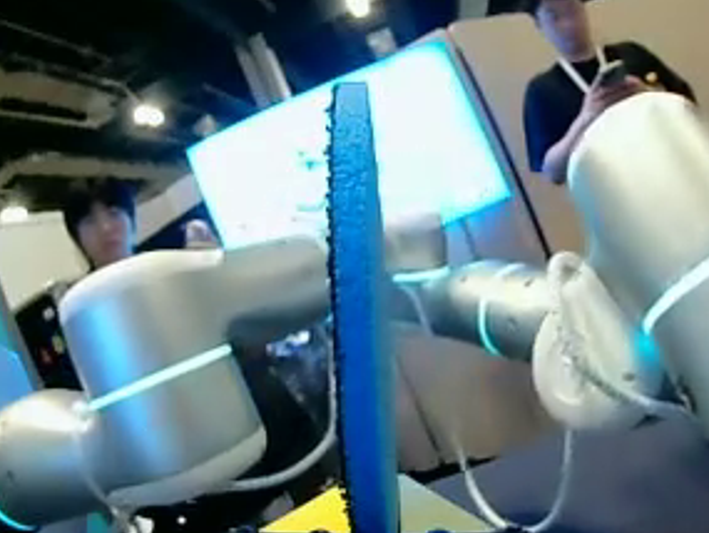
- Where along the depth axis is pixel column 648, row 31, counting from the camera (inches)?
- 75.6 inches
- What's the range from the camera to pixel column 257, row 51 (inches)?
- 216.5 inches
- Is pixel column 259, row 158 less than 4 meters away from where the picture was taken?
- Yes
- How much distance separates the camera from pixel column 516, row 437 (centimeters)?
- 211.7 centimeters
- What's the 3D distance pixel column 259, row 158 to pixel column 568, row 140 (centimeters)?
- 108.2 centimeters
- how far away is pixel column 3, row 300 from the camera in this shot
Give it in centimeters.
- 220.1 centimeters
